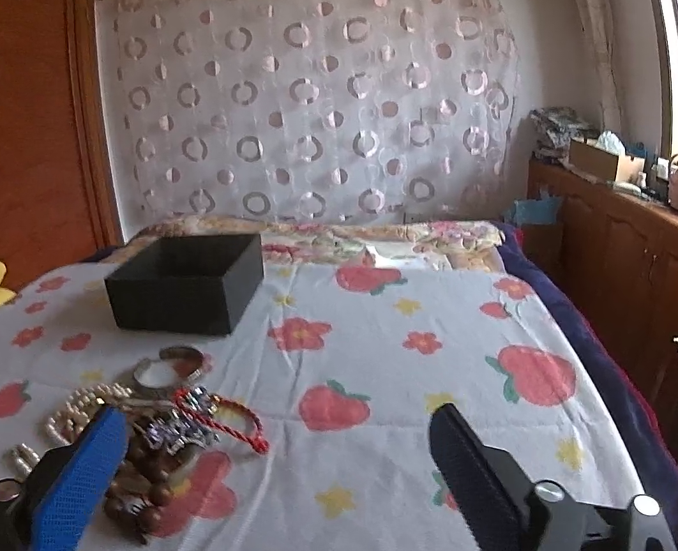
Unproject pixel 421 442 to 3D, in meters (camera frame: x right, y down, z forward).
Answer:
(0.055, 0.105, 0.233)

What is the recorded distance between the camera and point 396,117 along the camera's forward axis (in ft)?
6.558

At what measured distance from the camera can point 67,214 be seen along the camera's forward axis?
1100 millimetres

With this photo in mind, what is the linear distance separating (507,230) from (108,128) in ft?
7.363

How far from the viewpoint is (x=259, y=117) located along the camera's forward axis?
2.014m

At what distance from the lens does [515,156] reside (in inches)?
79.98

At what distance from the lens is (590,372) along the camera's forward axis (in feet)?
2.322

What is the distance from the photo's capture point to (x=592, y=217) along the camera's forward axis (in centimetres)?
146.2

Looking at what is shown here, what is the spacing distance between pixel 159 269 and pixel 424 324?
0.303 m

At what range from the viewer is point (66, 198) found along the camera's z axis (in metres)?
1.084

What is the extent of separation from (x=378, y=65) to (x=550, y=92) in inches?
40.31

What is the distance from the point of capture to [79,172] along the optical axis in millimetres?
1148

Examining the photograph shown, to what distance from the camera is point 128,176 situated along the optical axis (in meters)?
2.135

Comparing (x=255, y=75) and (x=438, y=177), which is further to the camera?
(x=438, y=177)

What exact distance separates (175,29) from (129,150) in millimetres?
798

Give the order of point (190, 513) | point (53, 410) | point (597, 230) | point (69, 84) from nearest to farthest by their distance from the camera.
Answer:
point (190, 513), point (53, 410), point (69, 84), point (597, 230)

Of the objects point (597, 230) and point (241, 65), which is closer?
point (597, 230)

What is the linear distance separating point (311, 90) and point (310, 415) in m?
2.016

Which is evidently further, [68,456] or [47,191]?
[47,191]

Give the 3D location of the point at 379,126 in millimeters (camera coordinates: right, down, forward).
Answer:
(237, -802, 2023)

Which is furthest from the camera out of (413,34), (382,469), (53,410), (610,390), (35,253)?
(413,34)

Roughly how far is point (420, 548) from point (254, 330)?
0.243 m

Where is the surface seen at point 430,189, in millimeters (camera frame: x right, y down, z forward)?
(522, -479, 2143)
